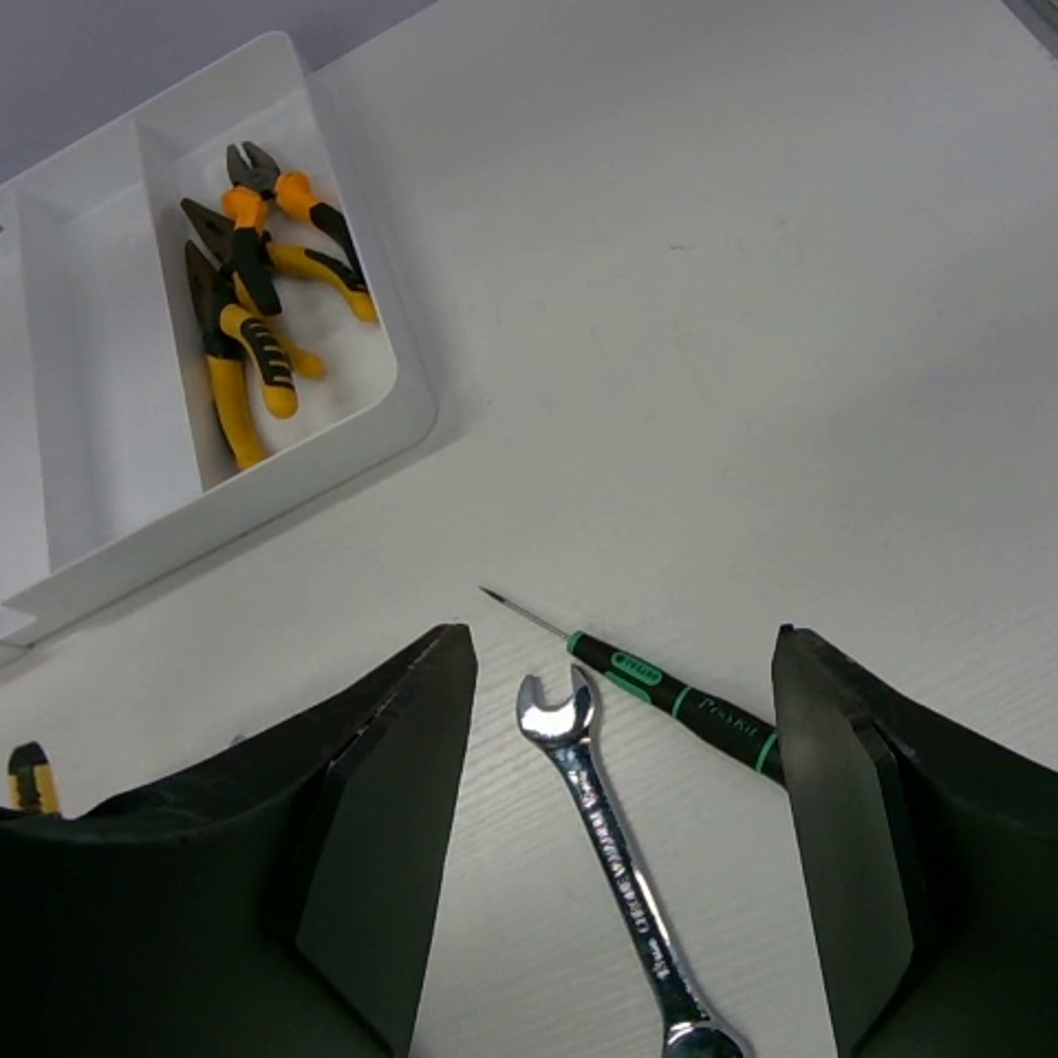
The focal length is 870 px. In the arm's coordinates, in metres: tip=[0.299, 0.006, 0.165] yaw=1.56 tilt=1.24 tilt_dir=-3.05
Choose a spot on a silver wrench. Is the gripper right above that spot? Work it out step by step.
Silver wrench: pixel (622, 849)
Going straight down, the gripper lands at: (754, 752)
Offset right in the picture ≈ -0.048 m
Offset up in the picture ≈ -0.031 m
Picture right, in the arm's axes = (cos(yaw), sin(yaw)) = (cos(1.56), sin(1.56)) = (0.011, 1.000)
Picture up, in the arm's axes = (-sin(yaw), cos(yaw)) = (-1.000, 0.011)
Move = offset right × picture right + offset up × picture up = -0.048 × (0.011, 1.000) + (-0.031) × (-1.000, 0.011) = (0.030, -0.048) m
Target = tip + move = (0.299, 0.006) + (0.030, -0.048) = (0.329, -0.042) m
Length of the move = √(0.030² + (-0.048)²) = 0.057 m
Lined up (within 0.02 m)? 0.057 ≥ 0.02, so no
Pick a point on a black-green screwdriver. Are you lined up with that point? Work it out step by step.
Black-green screwdriver: pixel (682, 695)
Going straight down, the gripper lands at: (754, 752)
Offset right in the picture ≈ -0.024 m
Offset up in the picture ≈ 0.020 m
Picture right, in the arm's axes = (cos(yaw), sin(yaw)) = (cos(1.56), sin(1.56)) = (0.011, 1.000)
Picture up, in the arm's axes = (-sin(yaw), cos(yaw)) = (-1.000, 0.011)
Move = offset right × picture right + offset up × picture up = -0.024 × (0.011, 1.000) + 0.020 × (-1.000, 0.011) = (-0.020, -0.024) m
Target = tip + move = (0.299, 0.006) + (-0.020, -0.024) = (0.279, -0.018) m
Length of the move = √((-0.020)² + (-0.024)²) = 0.031 m
Lined up (within 0.02 m)? 0.031 ≥ 0.02, so no
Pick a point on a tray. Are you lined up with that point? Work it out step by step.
Tray: pixel (54, 578)
Going straight down, the gripper lands at: (754, 752)
Offset right in the picture ≈ -0.293 m
Offset up in the picture ≈ 0.078 m
Picture right, in the arm's axes = (cos(yaw), sin(yaw)) = (cos(1.56), sin(1.56)) = (0.011, 1.000)
Picture up, in the arm's axes = (-sin(yaw), cos(yaw)) = (-1.000, 0.011)
Move = offset right × picture right + offset up × picture up = -0.293 × (0.011, 1.000) + 0.078 × (-1.000, 0.011) = (-0.081, -0.292) m
Target = tip + move = (0.299, 0.006) + (-0.081, -0.292) = (0.218, -0.286) m
Length of the move = √((-0.081)² + (-0.292)²) = 0.303 m
Lined up (within 0.02 m)? 0.303 ≥ 0.02, so no
